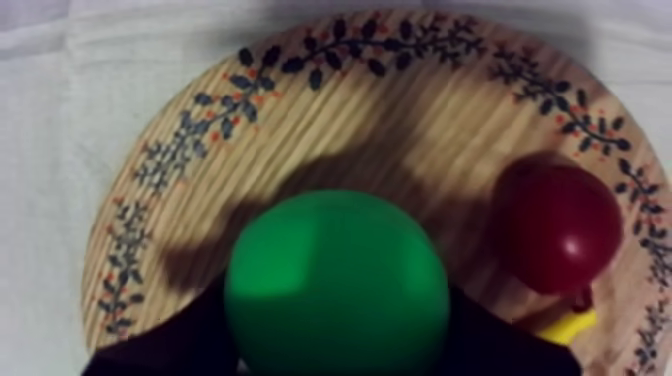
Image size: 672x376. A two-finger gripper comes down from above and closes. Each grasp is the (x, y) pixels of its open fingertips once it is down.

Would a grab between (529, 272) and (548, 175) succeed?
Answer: No

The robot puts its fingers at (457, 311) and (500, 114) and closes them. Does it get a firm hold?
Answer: No

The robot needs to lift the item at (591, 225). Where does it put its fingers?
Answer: [[506, 307], [576, 139]]

